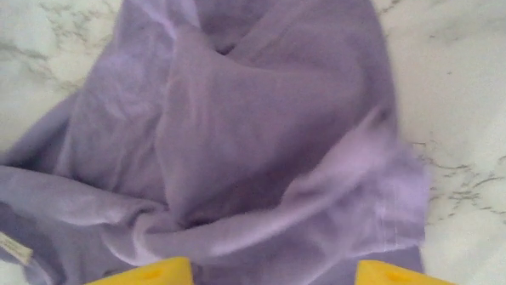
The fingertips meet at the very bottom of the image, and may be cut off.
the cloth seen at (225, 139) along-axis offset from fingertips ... 12.6 cm
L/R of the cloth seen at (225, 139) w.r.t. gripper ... left
